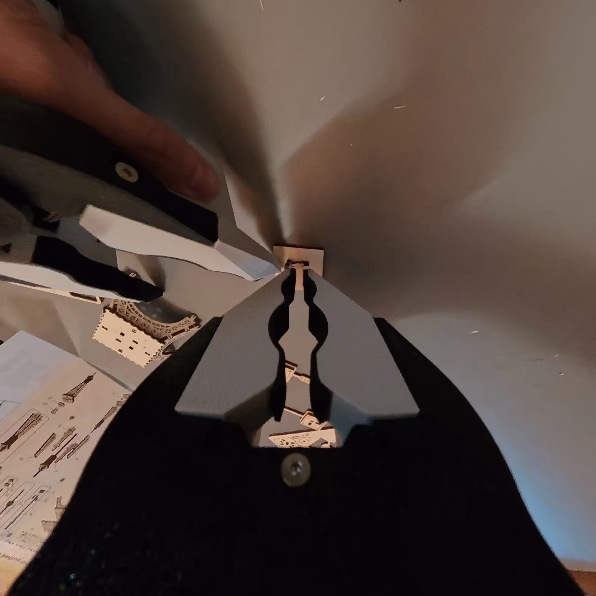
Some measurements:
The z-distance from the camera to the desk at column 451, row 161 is 4.6 inches.
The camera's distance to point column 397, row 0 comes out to 3.6 inches.
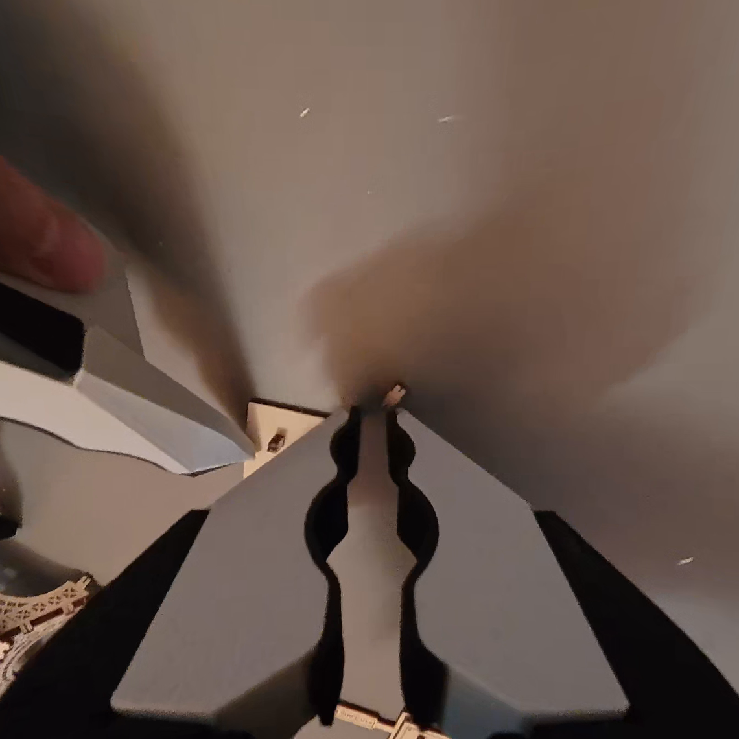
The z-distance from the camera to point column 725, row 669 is 6.3 inches.
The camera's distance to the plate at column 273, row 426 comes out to 6.3 inches.
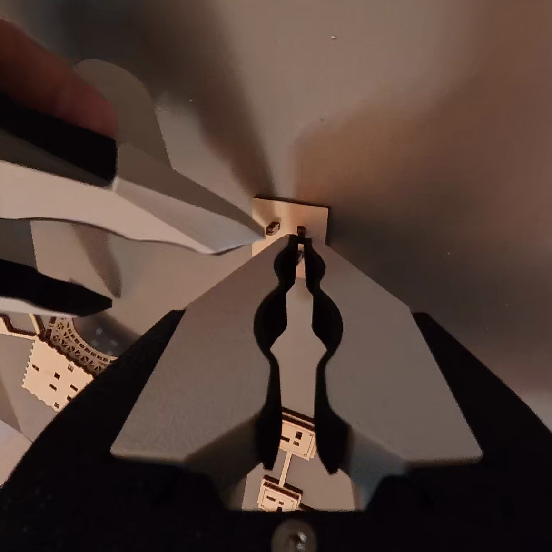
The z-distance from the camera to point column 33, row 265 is 6.9 inches.
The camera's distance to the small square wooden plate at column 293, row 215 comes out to 6.1 inches.
